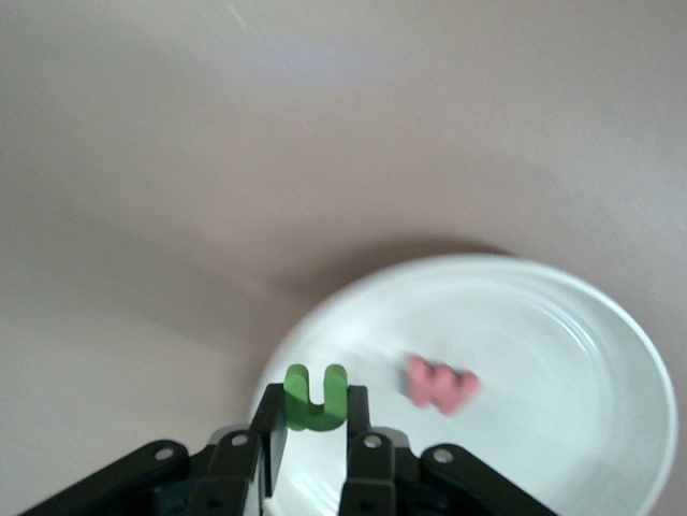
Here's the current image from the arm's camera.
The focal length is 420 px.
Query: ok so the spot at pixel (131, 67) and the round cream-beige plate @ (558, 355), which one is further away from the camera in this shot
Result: The round cream-beige plate @ (558, 355).
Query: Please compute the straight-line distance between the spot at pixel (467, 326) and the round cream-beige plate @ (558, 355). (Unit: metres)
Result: 0.048 metres.
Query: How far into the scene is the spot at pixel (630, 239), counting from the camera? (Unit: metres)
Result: 0.190 metres.
